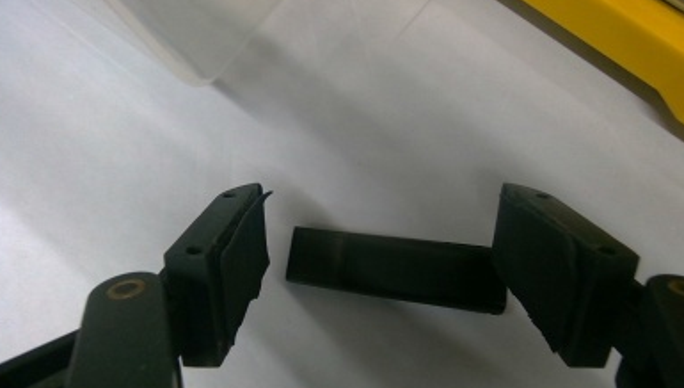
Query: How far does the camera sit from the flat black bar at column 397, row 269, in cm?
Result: 10.6 centimeters.
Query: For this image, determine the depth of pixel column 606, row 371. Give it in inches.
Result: 4.2 inches.
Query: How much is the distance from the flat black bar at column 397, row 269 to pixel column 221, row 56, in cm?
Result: 9.2 centimeters.
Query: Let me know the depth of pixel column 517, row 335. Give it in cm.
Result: 11.0 centimeters.
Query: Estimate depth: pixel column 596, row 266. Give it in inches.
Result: 2.5 inches.
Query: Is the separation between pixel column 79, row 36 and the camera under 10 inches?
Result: Yes.
